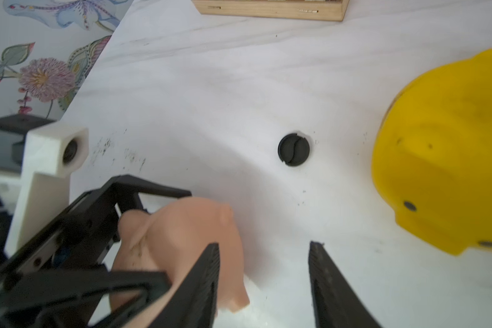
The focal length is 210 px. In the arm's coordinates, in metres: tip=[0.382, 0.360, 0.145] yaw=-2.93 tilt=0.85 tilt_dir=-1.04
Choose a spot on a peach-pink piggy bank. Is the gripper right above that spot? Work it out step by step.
Peach-pink piggy bank: at (166, 238)
Spot straight below the gripper: (307, 232)
Gap right in the image: about -0.095 m
Gap up in the image: about -0.001 m
Image right, in the arm's axes = (cos(yaw), sin(yaw)) = (cos(-2.93), sin(-2.93)) = (-0.978, -0.210)
Image up, in the arm's axes = (-sin(yaw), cos(yaw)) = (0.210, -0.978)
Move = gap right * image right + gap up * image up = -0.095 * (-0.978, -0.210) + (-0.001) * (0.210, -0.978) = (0.093, 0.021) m
Target = tip + move = (0.382, 0.360) + (0.093, 0.021) = (0.475, 0.381) m
Distance to move = sqrt(0.093^2 + 0.021^2) = 0.095 m
Lined up (within 0.02 m)? 0.095 >= 0.02, so no
